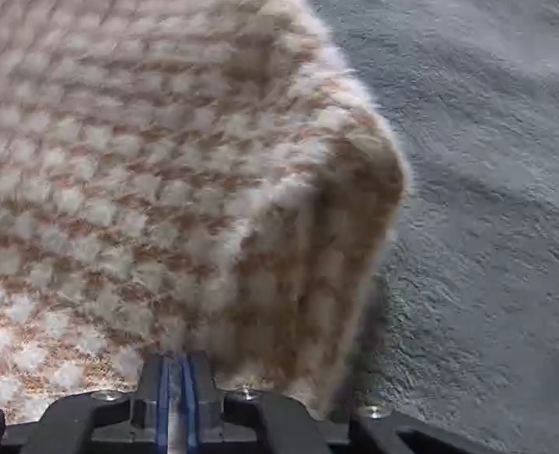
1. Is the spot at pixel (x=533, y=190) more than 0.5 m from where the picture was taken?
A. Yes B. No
B
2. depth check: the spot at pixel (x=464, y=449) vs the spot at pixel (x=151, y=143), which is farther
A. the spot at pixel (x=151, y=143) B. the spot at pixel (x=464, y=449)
A
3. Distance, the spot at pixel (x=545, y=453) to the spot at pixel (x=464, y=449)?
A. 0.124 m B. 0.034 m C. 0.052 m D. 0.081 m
A
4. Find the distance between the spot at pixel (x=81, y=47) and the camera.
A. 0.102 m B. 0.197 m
B
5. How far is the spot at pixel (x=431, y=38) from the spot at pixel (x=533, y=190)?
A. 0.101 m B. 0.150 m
A
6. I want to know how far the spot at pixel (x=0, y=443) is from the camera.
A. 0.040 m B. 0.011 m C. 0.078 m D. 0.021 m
C
